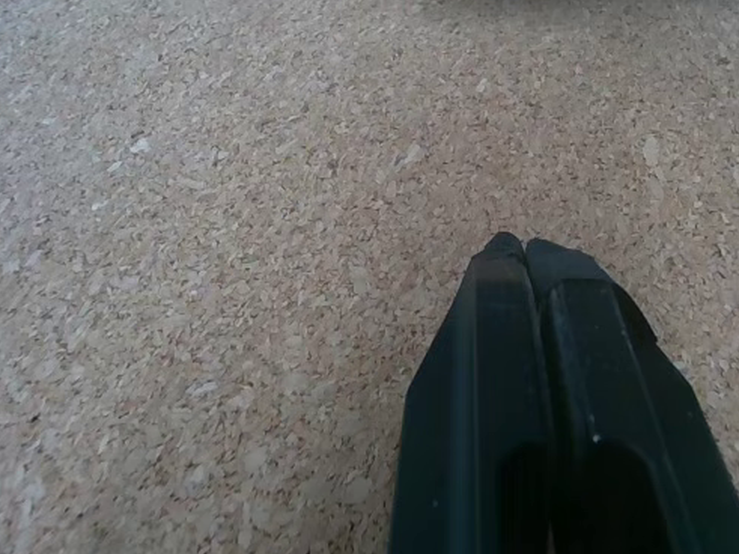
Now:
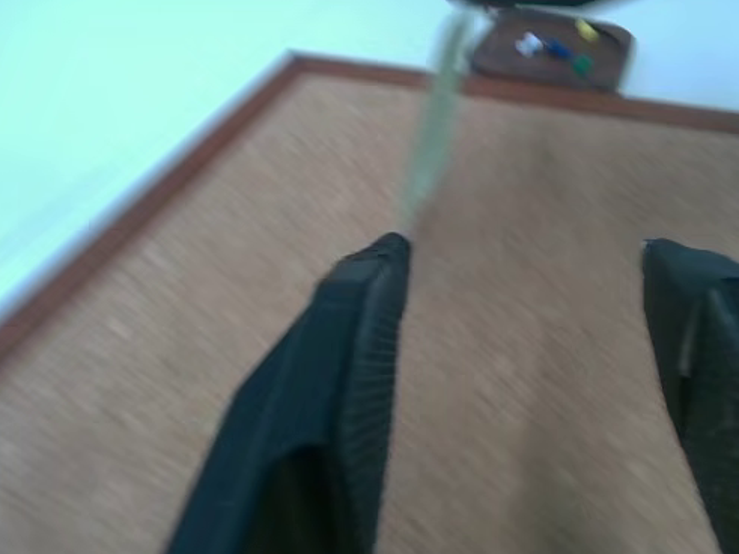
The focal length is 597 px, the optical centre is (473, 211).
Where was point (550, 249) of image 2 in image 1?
[488, 6]
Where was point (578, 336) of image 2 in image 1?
[520, 106]
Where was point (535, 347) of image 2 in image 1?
[459, 123]
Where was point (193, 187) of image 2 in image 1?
out of view
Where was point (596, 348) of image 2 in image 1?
[544, 119]
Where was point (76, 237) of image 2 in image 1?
out of view
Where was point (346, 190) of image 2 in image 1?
out of view
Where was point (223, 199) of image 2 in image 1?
out of view
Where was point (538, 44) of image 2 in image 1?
out of view
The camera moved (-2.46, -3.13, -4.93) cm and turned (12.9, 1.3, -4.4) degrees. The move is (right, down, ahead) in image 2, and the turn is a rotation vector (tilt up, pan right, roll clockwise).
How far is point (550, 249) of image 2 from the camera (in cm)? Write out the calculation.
Match in image 1: (488, 6)
Lens distortion: small
Without the rotation = (488, 6) rotated by (-12.9, -1.3, 4.4) degrees = (484, 149)
Shift in y = 149 - 249 = -100 px
Pixels from centre = 149 - 211 = -62 px
Depth = (focal length * move down - pixels from centre * move ahead) / shift = (597 * (-3.13) - (-62) * (-4.93)) / (-100) = (-1868.61 - 305.66) / (-100) = -2174.27 / (-100) = 21.7 cm
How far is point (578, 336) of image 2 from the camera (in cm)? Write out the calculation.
Match in image 1: (520, 106)
Lens distortion: small
Without the rotation = (520, 106) rotated by (-12.9, -1.3, 4.4) degrees = (508, 245)
Shift in y = 245 - 336 = -91 px
Pixels from centre = 245 - 211 = 34 px
Depth = (focal length * move down - pixels from centre * move ahead) / shift = (597 * (-3.13) - 34 * (-4.93)) / (-91) = (-1868.61 - (-167.62)) / (-91) = -1700.99 / (-91) = 18.7 cm
